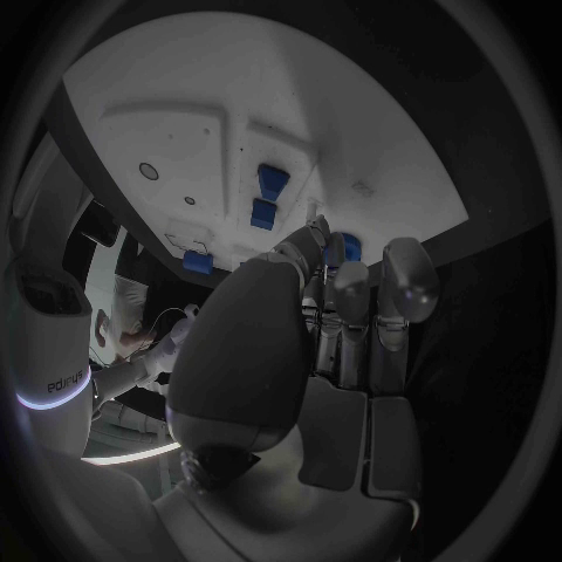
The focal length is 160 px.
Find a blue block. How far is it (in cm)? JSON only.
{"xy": [272, 180], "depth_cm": 10.4}
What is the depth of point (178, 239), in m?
0.217
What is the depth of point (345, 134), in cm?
8.1
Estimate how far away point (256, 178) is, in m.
0.117
